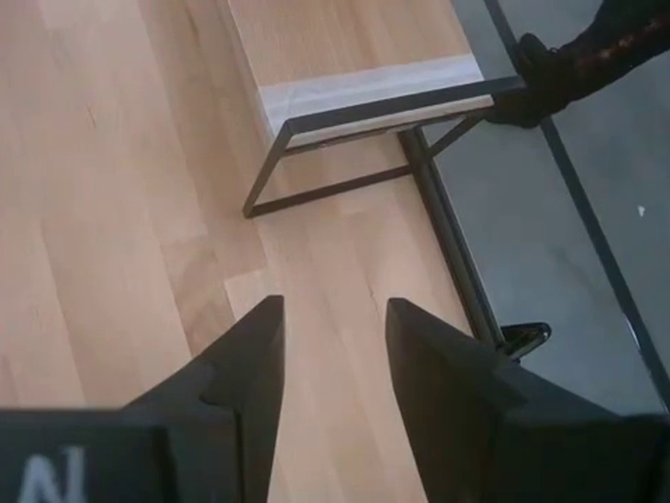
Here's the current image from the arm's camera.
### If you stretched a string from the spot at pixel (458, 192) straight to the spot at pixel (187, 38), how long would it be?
122.3 cm

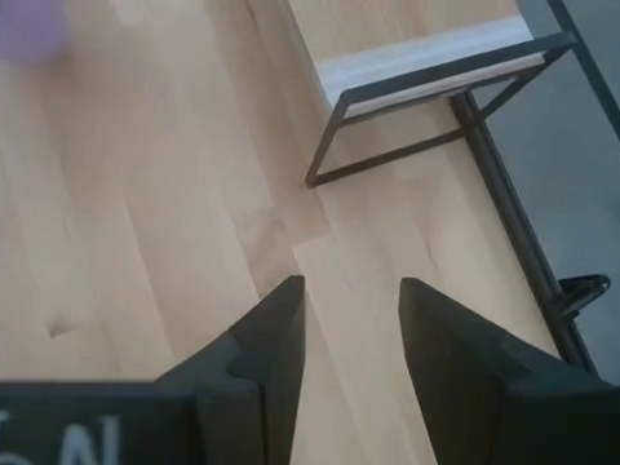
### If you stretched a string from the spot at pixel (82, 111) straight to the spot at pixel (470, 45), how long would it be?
37.0 cm

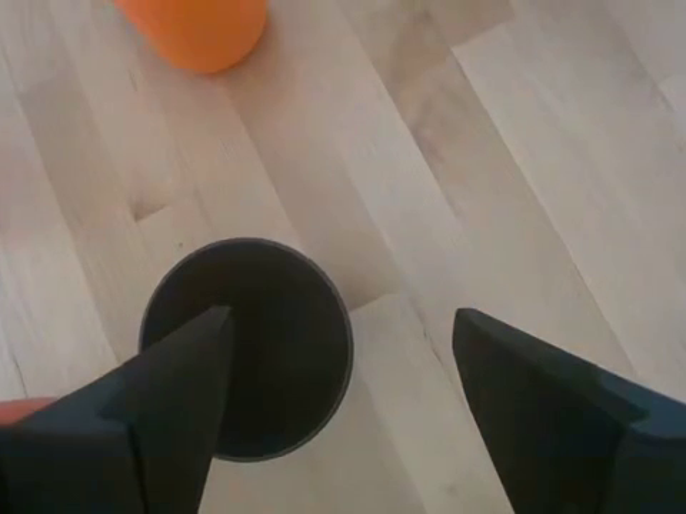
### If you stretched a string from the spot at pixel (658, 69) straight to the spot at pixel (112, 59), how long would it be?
35.0 cm

